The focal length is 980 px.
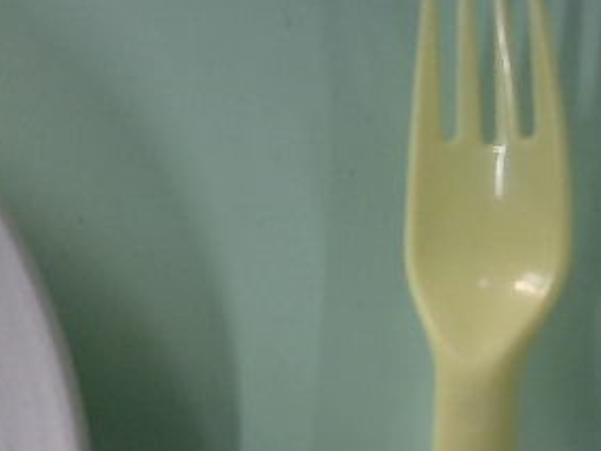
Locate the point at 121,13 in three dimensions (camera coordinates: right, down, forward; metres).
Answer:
(-0.031, -0.036, 0.178)

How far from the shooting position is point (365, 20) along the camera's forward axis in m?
0.169

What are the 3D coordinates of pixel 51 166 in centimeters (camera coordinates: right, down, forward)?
(-4.4, -1.0, 18.0)

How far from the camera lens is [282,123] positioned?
172 millimetres

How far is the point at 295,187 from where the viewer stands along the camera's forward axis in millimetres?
171

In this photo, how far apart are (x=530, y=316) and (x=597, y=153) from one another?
0.031m

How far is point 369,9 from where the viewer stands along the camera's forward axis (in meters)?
0.169

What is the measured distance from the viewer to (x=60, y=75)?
0.180 m

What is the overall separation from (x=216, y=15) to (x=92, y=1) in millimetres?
23

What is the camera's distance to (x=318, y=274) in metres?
0.170

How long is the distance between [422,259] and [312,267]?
0.87 inches

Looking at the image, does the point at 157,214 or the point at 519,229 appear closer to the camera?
the point at 519,229

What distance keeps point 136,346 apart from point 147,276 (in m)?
0.013

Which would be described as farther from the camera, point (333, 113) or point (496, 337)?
point (333, 113)

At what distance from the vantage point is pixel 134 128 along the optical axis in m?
0.177

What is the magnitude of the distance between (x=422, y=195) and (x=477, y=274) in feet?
0.052

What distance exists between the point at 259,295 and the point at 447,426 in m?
0.043

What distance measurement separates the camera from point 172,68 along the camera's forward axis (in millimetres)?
176

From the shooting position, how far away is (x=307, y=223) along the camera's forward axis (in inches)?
6.70

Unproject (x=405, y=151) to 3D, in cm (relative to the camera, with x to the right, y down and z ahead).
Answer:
(1.8, -1.2, 16.7)

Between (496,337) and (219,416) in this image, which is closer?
(496,337)
